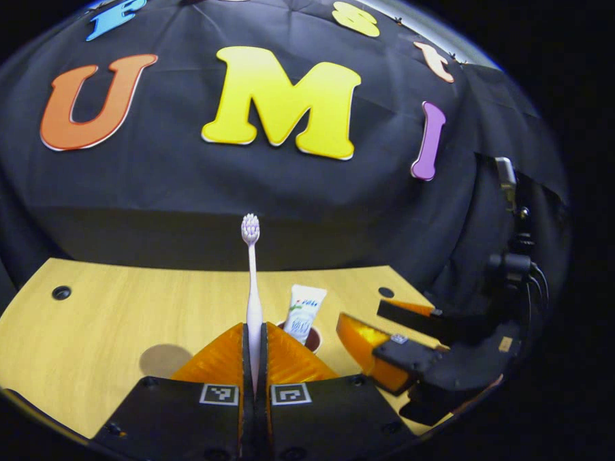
distance camera the spot at pixel (304,126)
[centimetres]
41.9 cm

For this image, is the spot at pixel (159,83) less than 20 cm away from the camera?
no

is the spot at pixel (298,119) nearer to camera compared to the spot at pixel (310,184)
yes

